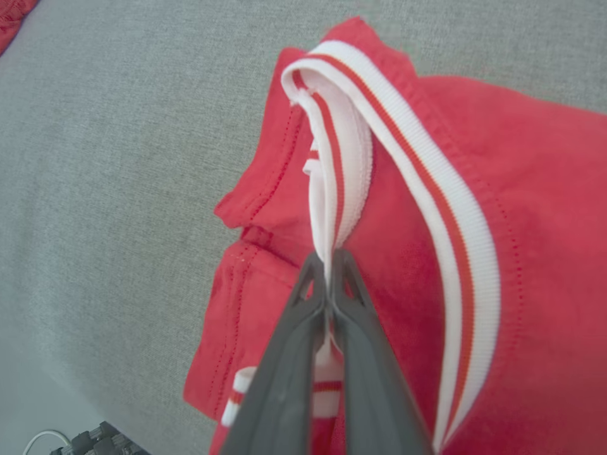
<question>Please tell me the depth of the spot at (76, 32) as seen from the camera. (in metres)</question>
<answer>0.28 m</answer>
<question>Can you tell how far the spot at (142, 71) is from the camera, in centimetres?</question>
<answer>22 cm</answer>
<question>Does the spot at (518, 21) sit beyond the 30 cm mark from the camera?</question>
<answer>nope</answer>
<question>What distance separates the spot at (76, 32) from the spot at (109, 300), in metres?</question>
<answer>0.23 m</answer>
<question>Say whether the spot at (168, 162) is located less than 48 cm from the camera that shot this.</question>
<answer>yep</answer>
